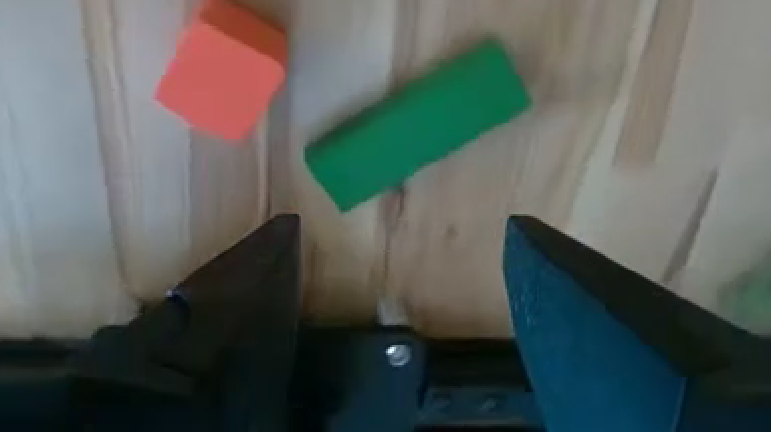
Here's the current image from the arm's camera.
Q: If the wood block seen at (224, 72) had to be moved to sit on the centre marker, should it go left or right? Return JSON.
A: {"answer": "right"}
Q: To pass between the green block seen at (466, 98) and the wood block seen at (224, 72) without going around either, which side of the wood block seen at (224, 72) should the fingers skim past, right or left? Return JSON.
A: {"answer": "right"}
